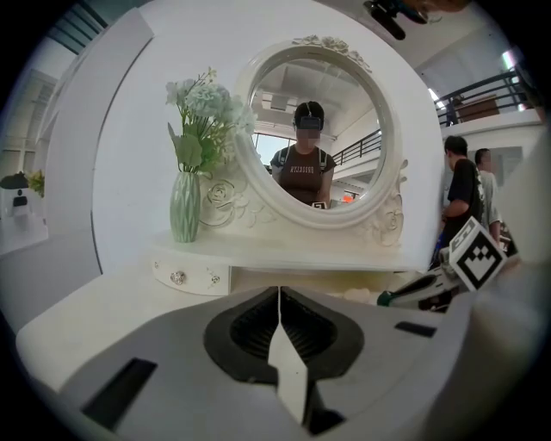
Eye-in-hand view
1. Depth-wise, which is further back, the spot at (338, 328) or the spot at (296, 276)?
spot at (296, 276)
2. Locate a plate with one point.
not visible
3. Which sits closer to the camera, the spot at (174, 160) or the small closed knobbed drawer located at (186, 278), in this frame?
small closed knobbed drawer located at (186, 278)
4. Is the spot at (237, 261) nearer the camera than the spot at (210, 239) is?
yes
